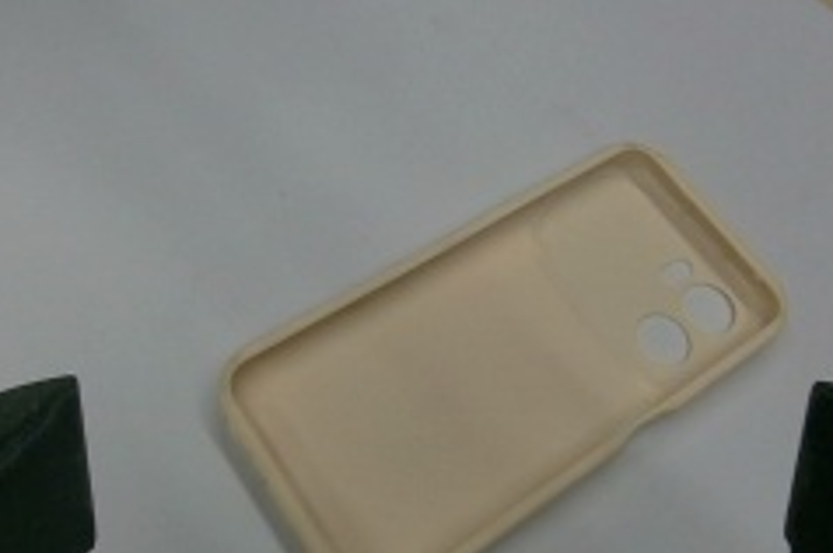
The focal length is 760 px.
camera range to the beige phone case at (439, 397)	22cm.
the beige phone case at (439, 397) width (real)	8cm.
